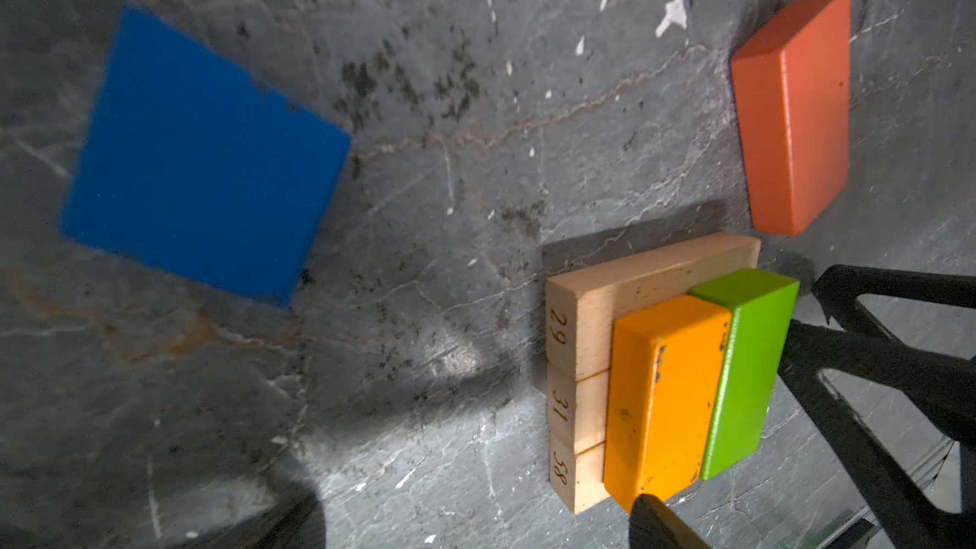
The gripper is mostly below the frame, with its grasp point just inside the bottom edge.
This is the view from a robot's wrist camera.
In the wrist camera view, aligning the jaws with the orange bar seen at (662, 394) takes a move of 4.9 centimetres right and 2.6 centimetres up.
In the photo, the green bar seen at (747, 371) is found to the right of the gripper.
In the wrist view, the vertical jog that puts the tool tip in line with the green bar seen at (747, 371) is 2.3 centimetres up.
